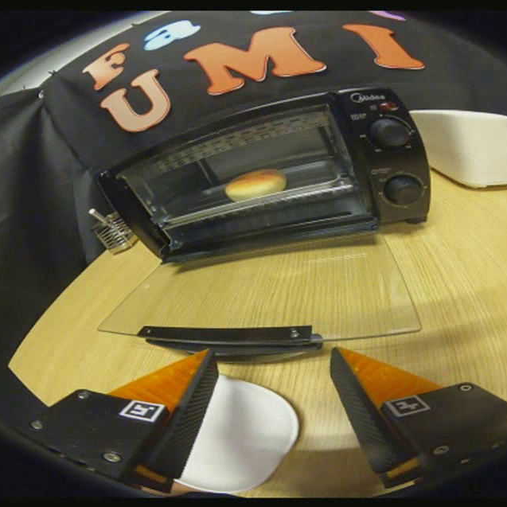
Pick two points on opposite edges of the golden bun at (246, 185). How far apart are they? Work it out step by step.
Physical span ≈ 7.7 cm
Edges: (225, 191), (285, 176)
Apparent span = √((285 − 225)² + (191 − 176)²) = 62 px
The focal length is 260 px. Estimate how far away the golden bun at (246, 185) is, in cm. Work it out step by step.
Depth = focal length × physical span ÷ apparent span = 260 × 7.7 ÷ 62 = 32.3 cm
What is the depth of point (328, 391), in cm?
15.5
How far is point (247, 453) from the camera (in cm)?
12.4
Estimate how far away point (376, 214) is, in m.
0.256
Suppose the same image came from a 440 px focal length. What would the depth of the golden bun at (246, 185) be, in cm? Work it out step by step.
Depth = focal length × physical span ÷ apparent span = 440 × 7.7 ÷ 62 = 54.6 cm
